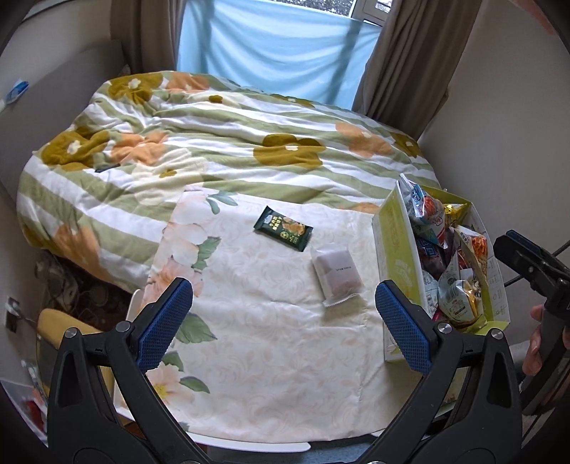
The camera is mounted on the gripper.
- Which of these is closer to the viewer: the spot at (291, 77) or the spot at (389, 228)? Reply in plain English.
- Looking at the spot at (291, 77) and the spot at (389, 228), the camera sits closer to the spot at (389, 228).
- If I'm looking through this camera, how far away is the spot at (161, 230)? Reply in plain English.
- Looking through the camera, the spot at (161, 230) is about 58.7 cm away.
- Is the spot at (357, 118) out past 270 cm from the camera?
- Nope.
